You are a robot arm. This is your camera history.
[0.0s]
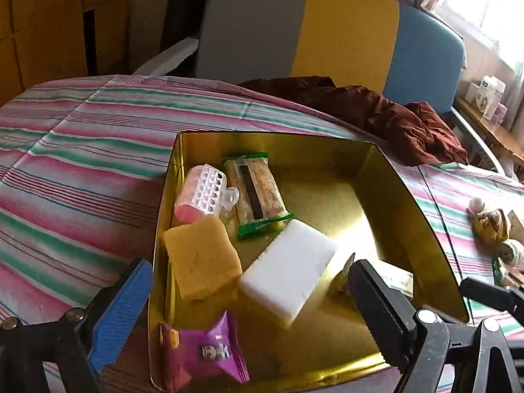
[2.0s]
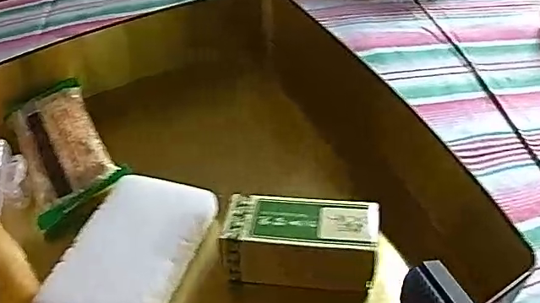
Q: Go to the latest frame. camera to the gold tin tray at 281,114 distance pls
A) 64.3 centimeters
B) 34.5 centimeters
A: B
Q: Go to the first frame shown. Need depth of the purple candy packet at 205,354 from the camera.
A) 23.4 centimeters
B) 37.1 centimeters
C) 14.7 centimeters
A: C
